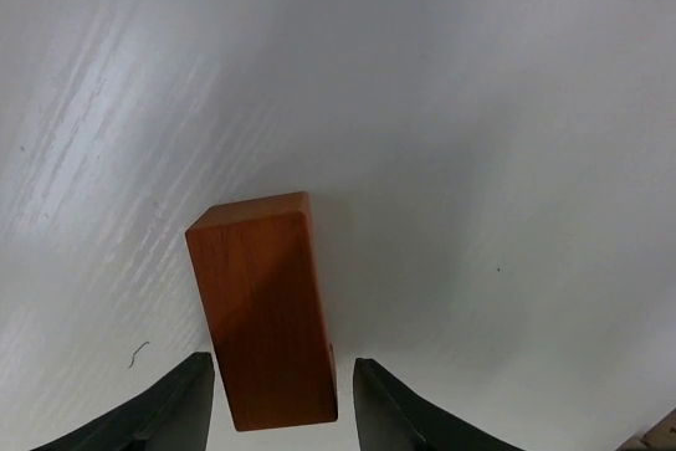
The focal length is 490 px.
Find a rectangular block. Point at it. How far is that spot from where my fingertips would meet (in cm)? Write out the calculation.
Where the fingertips would meet: at (278, 369), depth ≈ 14.9 cm
Rectangular block: at (251, 249), depth ≈ 11.8 cm
Ahead = object depth − fingertip depth = 11.8 − 14.9 = -3.1 cm
Right of the fingertips ≈ -0.6 cm
Down from the fingertips ≈ -3.3 cm
Total distance = √(ahead² + right² + down²) = √((-3.1)² + (-0.6)² + (-3.3)²) = 4.6 cm
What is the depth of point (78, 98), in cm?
13.3
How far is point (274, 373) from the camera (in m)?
0.128
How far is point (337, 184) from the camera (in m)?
0.138
